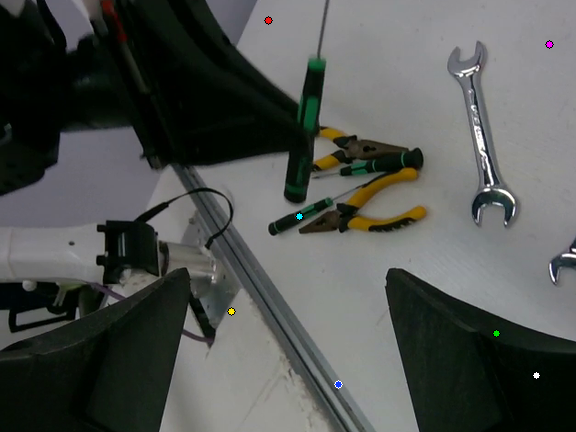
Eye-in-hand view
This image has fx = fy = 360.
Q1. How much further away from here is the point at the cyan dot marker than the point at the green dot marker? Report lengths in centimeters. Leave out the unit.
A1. 35.9

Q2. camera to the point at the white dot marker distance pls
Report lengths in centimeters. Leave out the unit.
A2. 5.8

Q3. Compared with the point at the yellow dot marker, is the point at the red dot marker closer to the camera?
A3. no

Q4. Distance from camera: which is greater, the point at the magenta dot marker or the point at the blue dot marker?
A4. point at the blue dot marker

